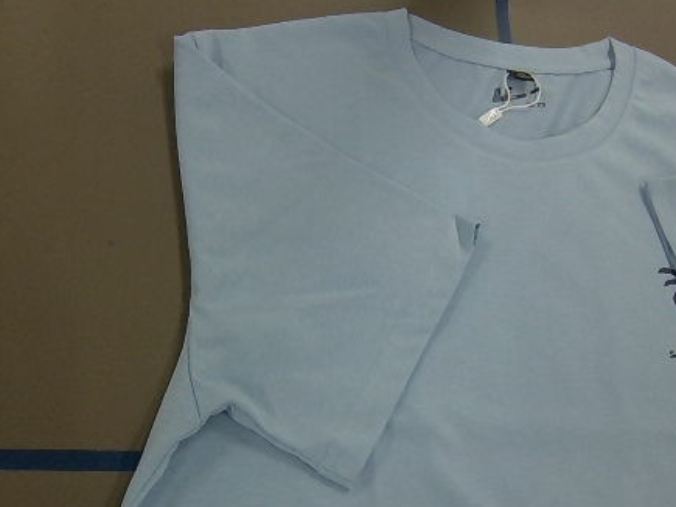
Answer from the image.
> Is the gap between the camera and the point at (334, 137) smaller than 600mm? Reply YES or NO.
YES
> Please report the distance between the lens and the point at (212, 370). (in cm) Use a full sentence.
The camera sees the point at (212, 370) at a depth of 37.4cm.
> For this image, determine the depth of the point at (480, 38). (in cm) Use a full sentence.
The camera sees the point at (480, 38) at a depth of 53.2cm.
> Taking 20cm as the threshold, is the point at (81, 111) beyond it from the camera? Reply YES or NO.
YES
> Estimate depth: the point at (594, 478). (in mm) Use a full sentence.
Looking through the camera, the point at (594, 478) is about 406mm away.
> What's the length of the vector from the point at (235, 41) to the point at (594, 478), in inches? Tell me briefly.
Straight-line distance, the point at (235, 41) to the point at (594, 478): 13.5in.
